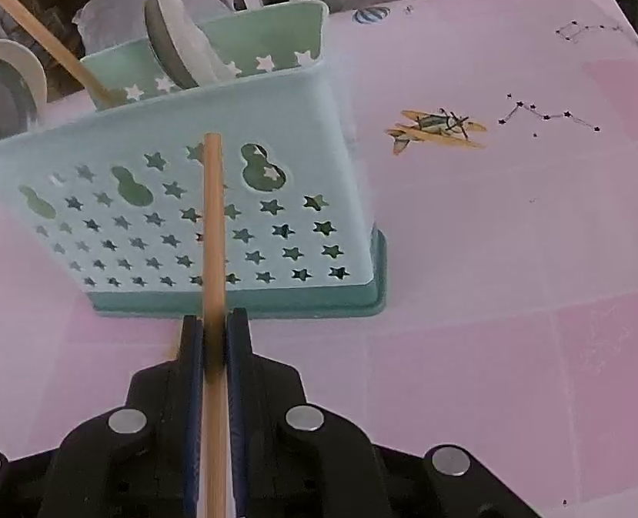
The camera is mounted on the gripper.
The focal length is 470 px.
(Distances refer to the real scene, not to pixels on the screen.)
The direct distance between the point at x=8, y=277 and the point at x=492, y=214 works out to 36.0 cm.
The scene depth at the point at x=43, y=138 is 16.3 cm.
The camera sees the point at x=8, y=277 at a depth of 32.6 cm.
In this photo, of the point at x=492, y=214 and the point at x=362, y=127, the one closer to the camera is the point at x=492, y=214.
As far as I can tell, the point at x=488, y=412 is 19.7 cm from the camera.
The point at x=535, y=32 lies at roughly 36.2 cm from the camera.
